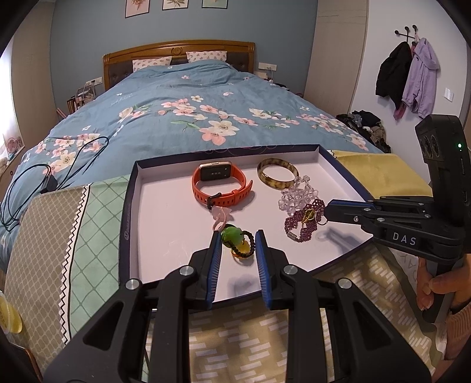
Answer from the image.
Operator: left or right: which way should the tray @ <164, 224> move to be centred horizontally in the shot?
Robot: right
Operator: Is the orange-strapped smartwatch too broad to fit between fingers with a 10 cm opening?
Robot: Nope
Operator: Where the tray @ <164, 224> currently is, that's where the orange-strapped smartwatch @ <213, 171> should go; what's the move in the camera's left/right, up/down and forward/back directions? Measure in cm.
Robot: 4.9 left / 6.1 down / 4.7 back
